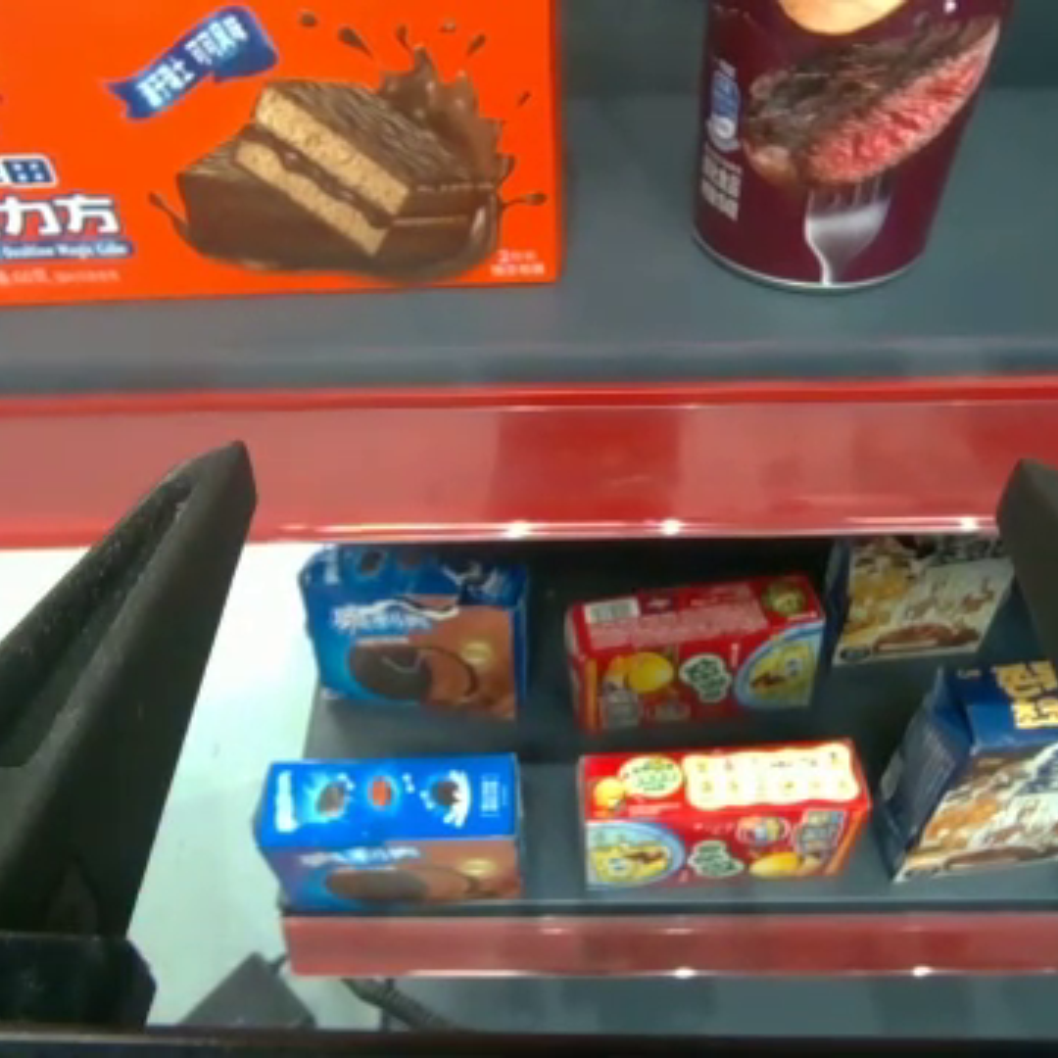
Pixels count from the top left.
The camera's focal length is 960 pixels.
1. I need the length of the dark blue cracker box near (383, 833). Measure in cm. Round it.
13
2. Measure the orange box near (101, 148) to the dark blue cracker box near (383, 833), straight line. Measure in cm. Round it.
35
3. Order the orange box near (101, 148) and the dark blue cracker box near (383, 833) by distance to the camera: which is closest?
orange box
